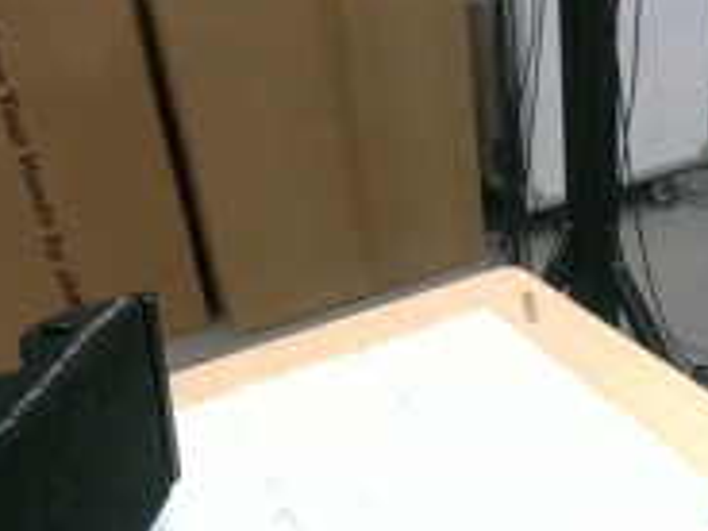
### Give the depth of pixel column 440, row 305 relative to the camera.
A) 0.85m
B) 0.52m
A) 0.85m

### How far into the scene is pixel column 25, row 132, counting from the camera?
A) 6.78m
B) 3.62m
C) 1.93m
C) 1.93m

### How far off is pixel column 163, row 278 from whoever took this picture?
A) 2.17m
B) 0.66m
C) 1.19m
A) 2.17m

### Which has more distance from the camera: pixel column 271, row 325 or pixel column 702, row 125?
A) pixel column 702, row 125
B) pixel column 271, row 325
A) pixel column 702, row 125

